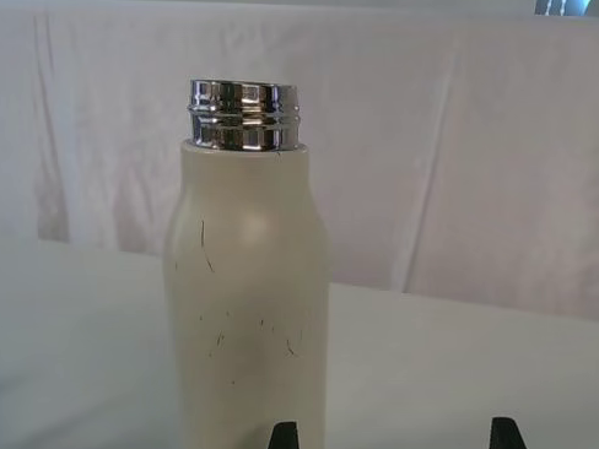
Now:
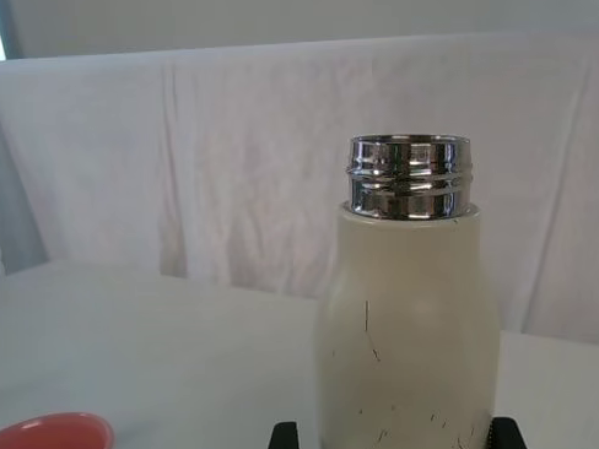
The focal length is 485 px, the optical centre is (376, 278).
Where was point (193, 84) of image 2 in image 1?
[70, 35]
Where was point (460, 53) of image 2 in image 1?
[345, 25]
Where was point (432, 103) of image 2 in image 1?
[319, 72]
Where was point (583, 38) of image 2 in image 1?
[455, 20]
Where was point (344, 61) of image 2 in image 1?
[233, 25]
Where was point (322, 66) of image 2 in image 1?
[210, 28]
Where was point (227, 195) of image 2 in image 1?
[112, 157]
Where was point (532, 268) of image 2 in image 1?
[412, 232]
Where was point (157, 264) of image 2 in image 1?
[35, 229]
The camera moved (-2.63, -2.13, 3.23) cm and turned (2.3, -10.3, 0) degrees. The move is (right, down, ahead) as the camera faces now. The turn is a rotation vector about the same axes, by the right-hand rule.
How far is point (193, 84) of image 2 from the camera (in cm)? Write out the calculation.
Match in image 1: (70, 35)
Lens distortion: small
Without the rotation = (70, 35) rotated by (-2.3, 10.3, 0) degrees = (185, 79)
Parallax in x = 185 - 193 = -8 px, too small to triangulate
Depth ~ 66.1 cm
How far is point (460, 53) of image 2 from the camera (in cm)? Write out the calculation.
Match in image 1: (345, 25)
Lens distortion: small
Without the rotation = (345, 25) rotated by (-2.3, 10.3, 0) degrees = (432, 48)
Parallax in x = 432 - 460 = -28 px
Pixels from centre = 432 - 376 = 56 px
Depth = (focal length * move right - pixels from centre * move ahead) / parallax = (485 * (-2.63) - 56 * 3.23) / (-28) = (-1275.55 - 180.88) / (-28) = -1456.43 / (-28) = 52.0 cm
